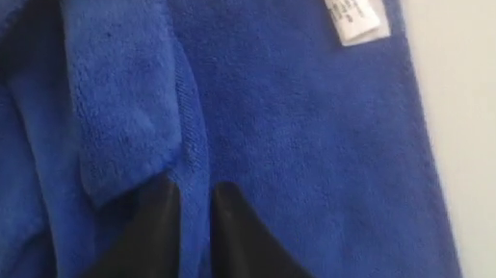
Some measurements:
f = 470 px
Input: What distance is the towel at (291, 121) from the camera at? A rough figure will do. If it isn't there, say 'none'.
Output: around 181 mm
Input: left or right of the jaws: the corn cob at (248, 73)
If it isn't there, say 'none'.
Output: none
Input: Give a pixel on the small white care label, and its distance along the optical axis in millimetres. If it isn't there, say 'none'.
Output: (351, 7), 177 mm
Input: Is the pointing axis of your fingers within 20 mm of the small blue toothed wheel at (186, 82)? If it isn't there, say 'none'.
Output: none
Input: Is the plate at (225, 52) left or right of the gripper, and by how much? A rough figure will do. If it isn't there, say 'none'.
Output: none
